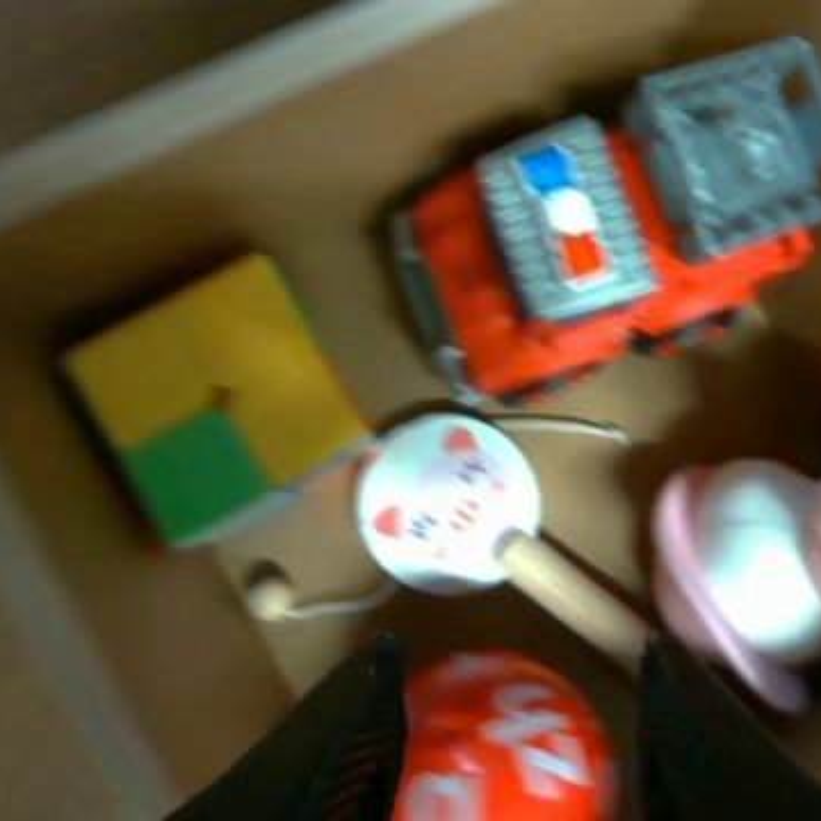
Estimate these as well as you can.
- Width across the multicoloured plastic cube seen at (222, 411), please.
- 5 cm
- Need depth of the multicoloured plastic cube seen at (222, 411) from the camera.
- 15 cm
